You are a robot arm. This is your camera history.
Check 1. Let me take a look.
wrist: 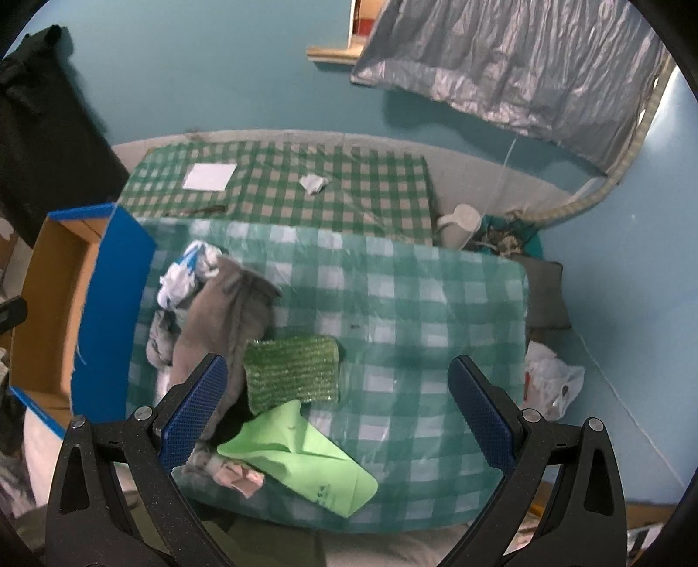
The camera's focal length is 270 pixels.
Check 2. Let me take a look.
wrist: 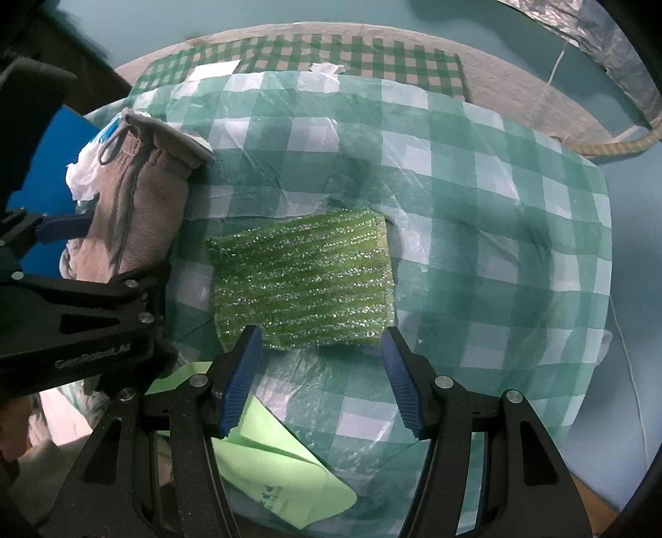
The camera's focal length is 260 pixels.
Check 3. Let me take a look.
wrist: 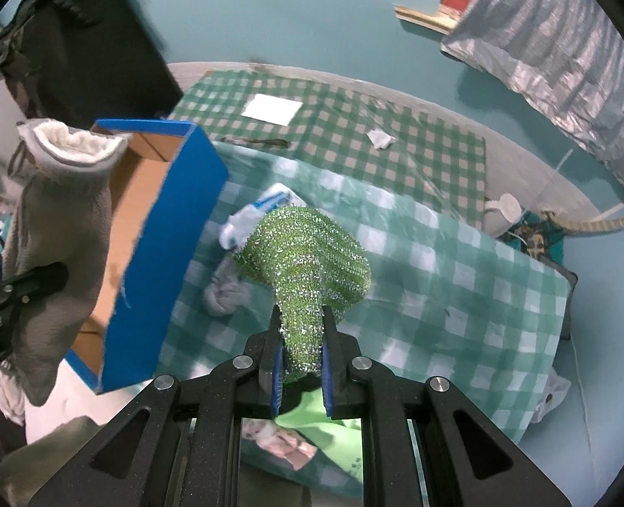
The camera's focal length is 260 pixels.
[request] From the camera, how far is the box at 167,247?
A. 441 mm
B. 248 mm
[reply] B
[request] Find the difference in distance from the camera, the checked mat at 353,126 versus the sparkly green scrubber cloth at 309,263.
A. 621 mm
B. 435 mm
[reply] A
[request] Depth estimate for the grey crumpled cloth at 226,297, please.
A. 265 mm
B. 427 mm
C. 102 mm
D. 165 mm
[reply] A
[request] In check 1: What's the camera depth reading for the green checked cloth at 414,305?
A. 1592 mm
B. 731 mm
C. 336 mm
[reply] C
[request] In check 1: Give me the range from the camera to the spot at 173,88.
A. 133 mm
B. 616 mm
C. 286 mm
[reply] B
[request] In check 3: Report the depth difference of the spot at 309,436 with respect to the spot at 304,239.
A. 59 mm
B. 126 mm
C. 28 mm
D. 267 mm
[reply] B
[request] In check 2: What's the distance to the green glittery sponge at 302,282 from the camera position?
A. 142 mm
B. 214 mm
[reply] A
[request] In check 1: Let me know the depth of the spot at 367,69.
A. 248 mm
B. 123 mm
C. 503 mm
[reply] C
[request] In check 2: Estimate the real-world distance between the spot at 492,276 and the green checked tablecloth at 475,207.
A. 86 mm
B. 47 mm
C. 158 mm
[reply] B
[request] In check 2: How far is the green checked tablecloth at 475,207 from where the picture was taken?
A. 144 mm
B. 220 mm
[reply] A
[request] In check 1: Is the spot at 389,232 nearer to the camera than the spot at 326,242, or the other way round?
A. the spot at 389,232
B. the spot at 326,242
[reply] B
